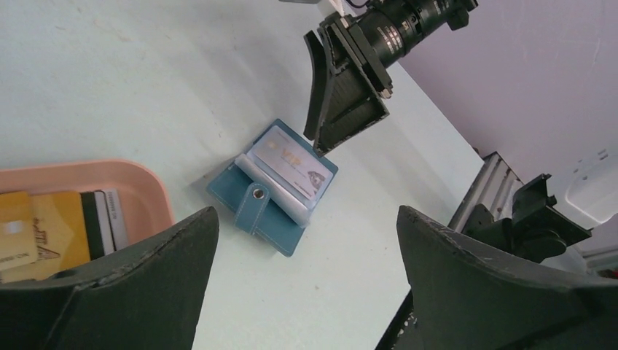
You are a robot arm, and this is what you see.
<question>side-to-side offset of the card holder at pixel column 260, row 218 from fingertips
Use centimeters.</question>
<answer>Close to 4.6 centimeters to the left.</answer>
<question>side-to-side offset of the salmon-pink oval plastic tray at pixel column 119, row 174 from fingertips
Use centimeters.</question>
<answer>Close to 15.5 centimeters to the left.</answer>
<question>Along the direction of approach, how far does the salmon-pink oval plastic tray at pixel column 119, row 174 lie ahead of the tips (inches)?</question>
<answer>Around 3.3 inches to go.</answer>
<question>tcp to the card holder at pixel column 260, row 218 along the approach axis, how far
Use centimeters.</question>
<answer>The card holder at pixel column 260, row 218 is 7.8 centimeters ahead.</answer>
